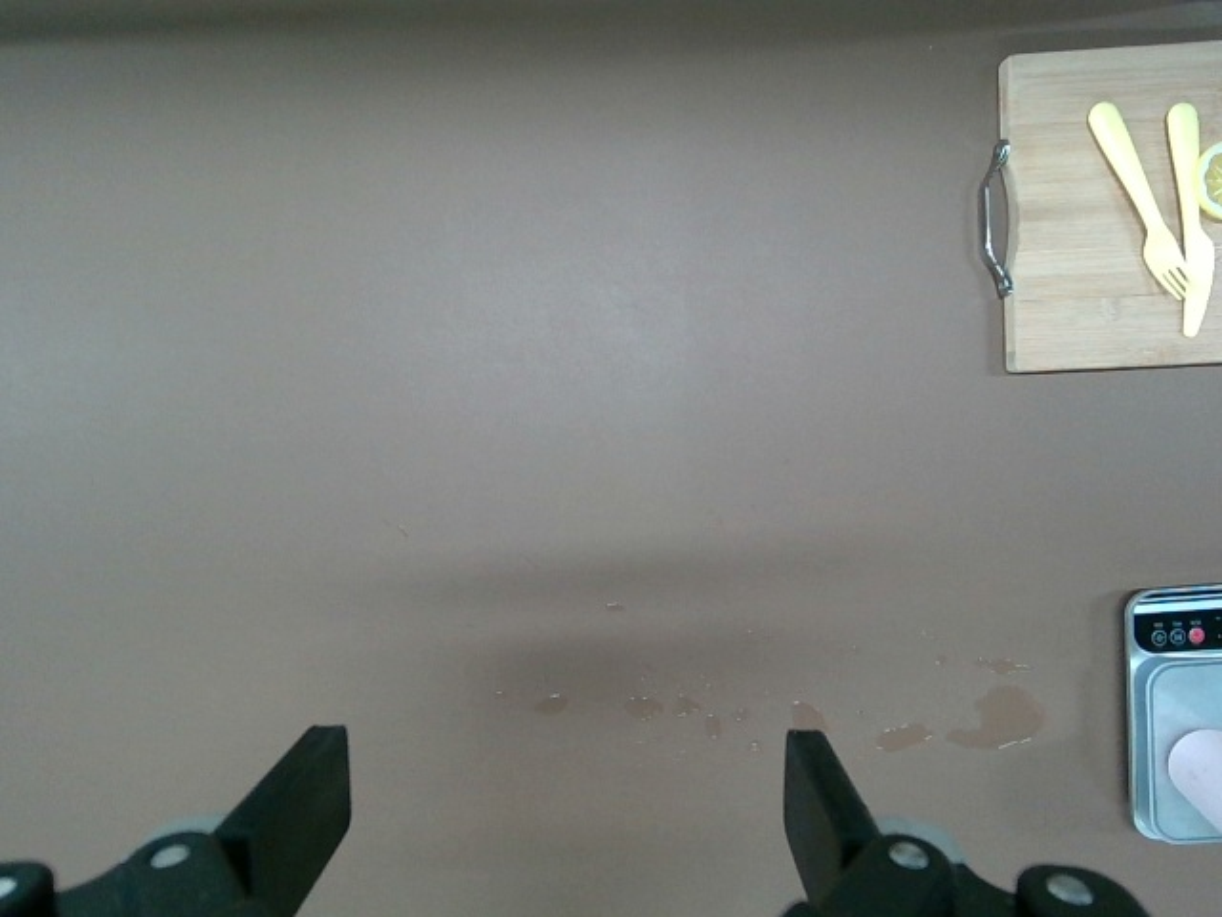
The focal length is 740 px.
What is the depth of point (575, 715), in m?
0.60
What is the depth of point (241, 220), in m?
0.57
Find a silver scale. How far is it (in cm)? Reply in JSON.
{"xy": [1173, 625], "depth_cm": 57.2}
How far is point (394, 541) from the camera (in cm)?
58.8
